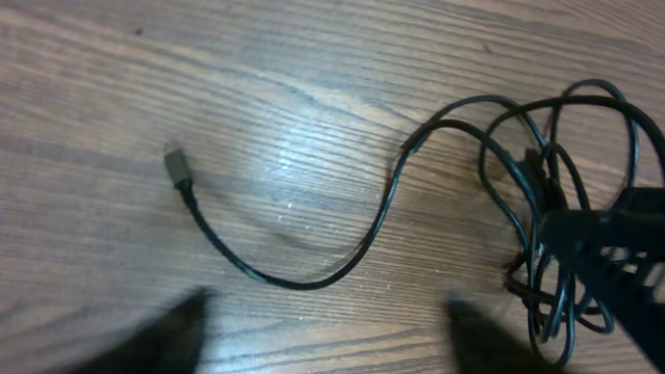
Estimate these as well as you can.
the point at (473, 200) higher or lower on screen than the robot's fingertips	higher
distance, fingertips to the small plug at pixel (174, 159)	15.5 cm
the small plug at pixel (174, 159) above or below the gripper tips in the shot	above
